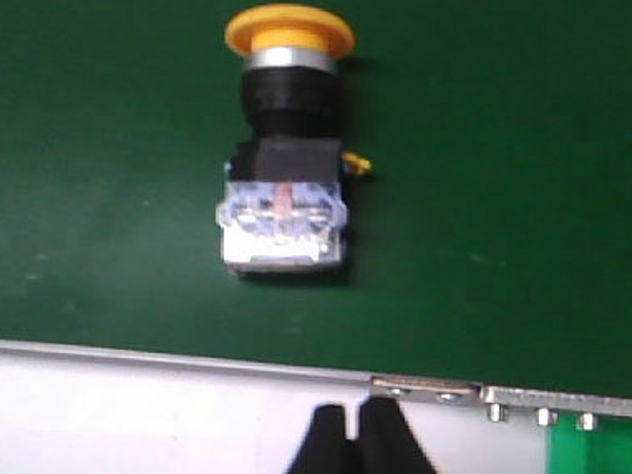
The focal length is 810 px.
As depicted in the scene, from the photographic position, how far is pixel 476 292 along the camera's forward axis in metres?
0.249

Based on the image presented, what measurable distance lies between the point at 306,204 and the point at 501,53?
3.35 inches

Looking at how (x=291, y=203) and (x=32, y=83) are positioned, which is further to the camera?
(x=32, y=83)

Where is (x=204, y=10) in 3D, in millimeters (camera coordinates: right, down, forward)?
(-36, -74, 272)

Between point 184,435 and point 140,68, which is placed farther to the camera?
point 184,435

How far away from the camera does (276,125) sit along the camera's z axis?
0.807 feet

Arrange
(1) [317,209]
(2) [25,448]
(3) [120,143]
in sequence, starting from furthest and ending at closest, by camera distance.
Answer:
(2) [25,448] > (3) [120,143] > (1) [317,209]

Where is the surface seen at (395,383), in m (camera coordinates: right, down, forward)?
(0.024, 0.044, 0.244)

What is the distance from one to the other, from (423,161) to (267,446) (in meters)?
0.126

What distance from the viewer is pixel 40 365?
12.46 inches

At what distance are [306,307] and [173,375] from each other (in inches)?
3.52

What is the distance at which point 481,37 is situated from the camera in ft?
0.879

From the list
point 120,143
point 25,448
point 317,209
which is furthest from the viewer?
point 25,448

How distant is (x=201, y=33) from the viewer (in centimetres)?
27.0

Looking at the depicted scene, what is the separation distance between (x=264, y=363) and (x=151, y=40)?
11.1cm

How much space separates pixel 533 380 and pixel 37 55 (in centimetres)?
18.7

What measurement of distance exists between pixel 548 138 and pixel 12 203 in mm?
169

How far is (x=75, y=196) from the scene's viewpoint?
25.8 centimetres

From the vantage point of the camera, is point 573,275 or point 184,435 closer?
point 573,275

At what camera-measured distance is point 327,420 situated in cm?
10.5

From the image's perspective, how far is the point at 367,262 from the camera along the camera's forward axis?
0.252 metres

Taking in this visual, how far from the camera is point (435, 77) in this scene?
265 millimetres

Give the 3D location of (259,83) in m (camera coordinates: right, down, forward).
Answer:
(-0.017, -0.046, 0.244)
